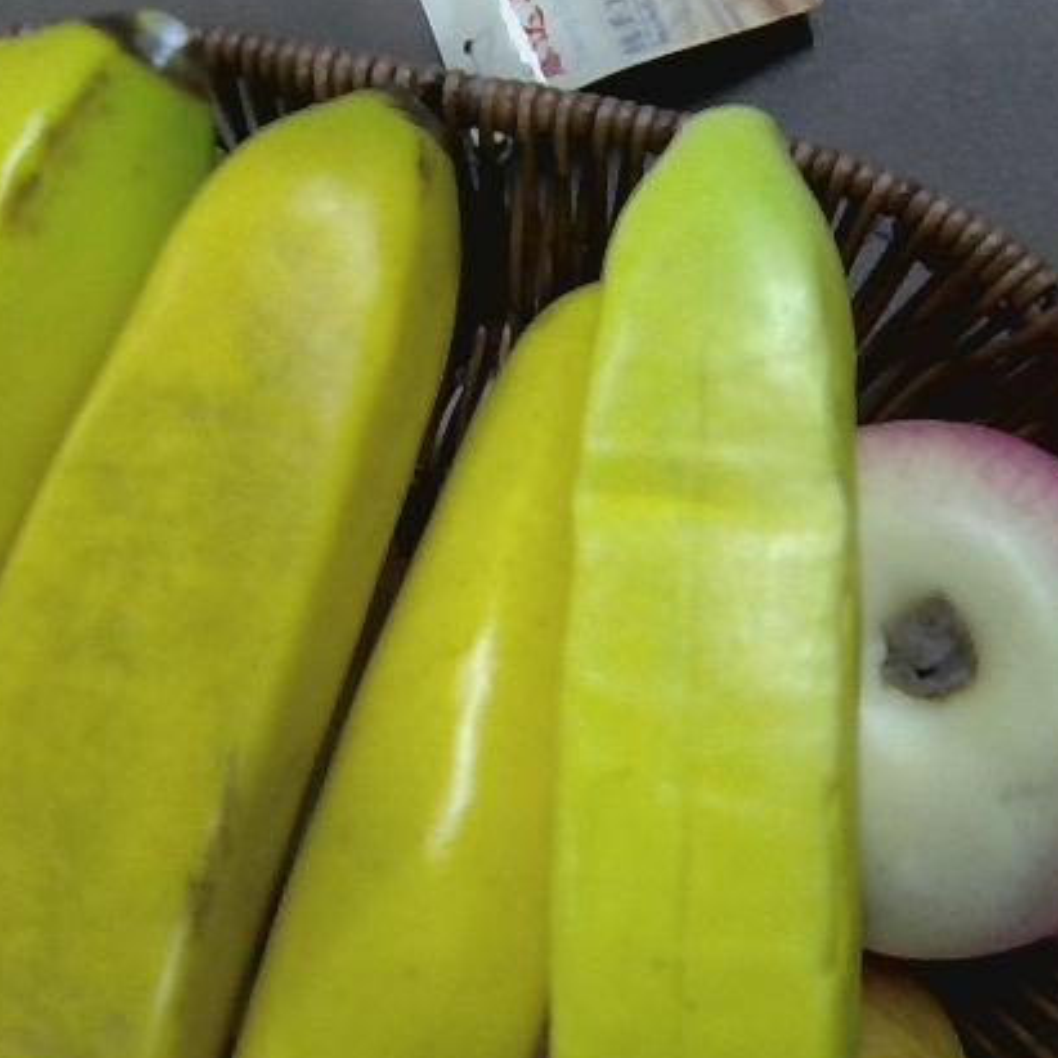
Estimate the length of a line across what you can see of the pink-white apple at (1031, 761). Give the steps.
Actual size ~ 6.9 cm
Edges: (1029, 443), (1033, 939)
Size in the image = sqrt((1033 - 1029)**2 + (939 - 443)**2) = 496 px
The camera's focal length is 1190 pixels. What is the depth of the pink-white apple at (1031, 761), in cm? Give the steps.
Depth = focal length * actual size / size in the image = 1190 * 6.9 / 496 = 16.6 cm
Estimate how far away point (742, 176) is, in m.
0.138
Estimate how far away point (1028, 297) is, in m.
0.189
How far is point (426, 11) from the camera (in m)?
0.236
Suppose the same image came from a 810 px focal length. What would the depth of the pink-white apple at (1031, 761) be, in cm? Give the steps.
Depth = focal length * actual size / size in the image = 810 * 6.9 / 496 = 11.3 cm
